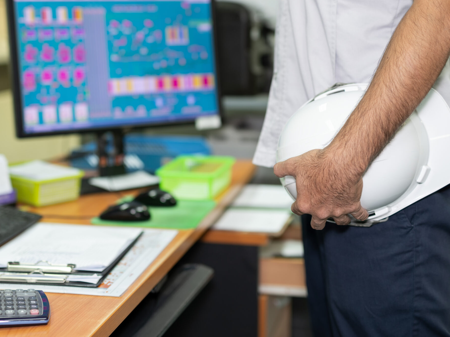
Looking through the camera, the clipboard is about 1.34 m away.
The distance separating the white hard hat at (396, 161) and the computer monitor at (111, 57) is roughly 0.82 m.
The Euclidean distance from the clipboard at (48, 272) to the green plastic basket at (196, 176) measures 0.52 m.
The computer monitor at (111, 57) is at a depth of 1.91 m.
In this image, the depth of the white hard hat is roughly 1.27 m.
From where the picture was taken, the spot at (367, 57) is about 1.36 m away.
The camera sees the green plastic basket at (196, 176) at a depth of 1.79 m.
